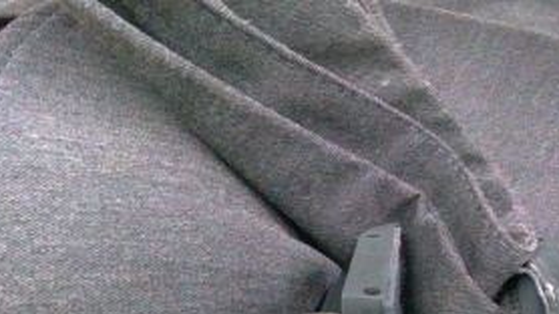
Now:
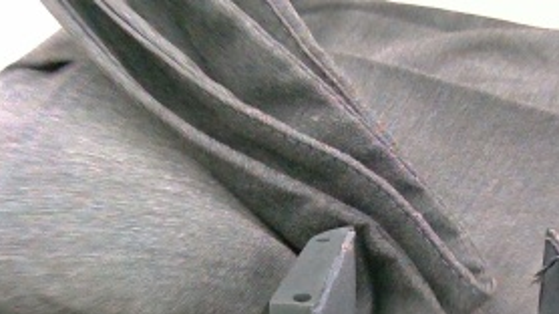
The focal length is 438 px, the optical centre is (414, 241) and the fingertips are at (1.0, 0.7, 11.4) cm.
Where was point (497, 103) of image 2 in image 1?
[547, 45]
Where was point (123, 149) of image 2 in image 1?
[103, 130]
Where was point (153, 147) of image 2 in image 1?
[142, 125]
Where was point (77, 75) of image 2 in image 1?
[24, 33]
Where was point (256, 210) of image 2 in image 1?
[279, 204]
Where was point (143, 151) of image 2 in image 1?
[130, 131]
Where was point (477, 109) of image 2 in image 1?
[522, 55]
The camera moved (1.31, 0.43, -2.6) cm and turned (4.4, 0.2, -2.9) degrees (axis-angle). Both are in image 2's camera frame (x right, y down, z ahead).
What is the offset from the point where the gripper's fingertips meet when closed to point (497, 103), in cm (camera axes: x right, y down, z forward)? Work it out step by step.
In image 1: (547, 45)
Lens distortion: small
Without the rotation = (547, 45) rotated by (-4.4, -0.2, 2.9) degrees = (550, 91)
Parallax in x = 550 − 497 = 53 px
Pixels from centre = 550 − 414 = 136 px
Depth = (focal length × move right − pixels from centre × move ahead) / parallax = (438 × 1.31 − 136 × (-2.6)) / 53 = (573.78 − (-353.6)) / 53 = 927.38 / 53 = 17.5 cm
Right of the camera = (x − centre x) × depth / focal length = (497 − 414) × 17.5 / 438 = 3.3 cm
Down from the camera = (y − centre y) × depth / focal length = (103 − 241) × 17.5 / 438 = -5.5 cm
From the fingertips = (right, down, depth) − fingertips = (3.3, -5.5, 17.5) − (1.0, 0.7, 11.4) = (2.3, -6.2, 6.1) cm
If I closed now, would that point be between the fingertips? no
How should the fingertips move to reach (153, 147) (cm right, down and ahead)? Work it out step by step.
In image 1: (142, 125)
Lens distortion: small
Without the rotation = (142, 125) rotated by (-4.4, -0.2, 2.9) degrees = (150, 147)
Parallax in x = 150 − 153 = -3 px, too small to triangulate
Estimated depth ≈ 10.5 cm
Right of the camera = (x − centre x) × depth / focal length = (153 − 414) × 10.5 / 438 = -6.3 cm
Down from the camera = (y − centre y) × depth / focal length = (147 − 241) × 10.5 / 438 = -2.3 cm
From the fingertips = (right, down, depth) − fingertips = (-6.3, -2.3, 10.5) − (1.0, 0.7, 11.4) = (-7.3, -3.0, -0.9) cm
If I closed now, would that point be between the fingertips? no
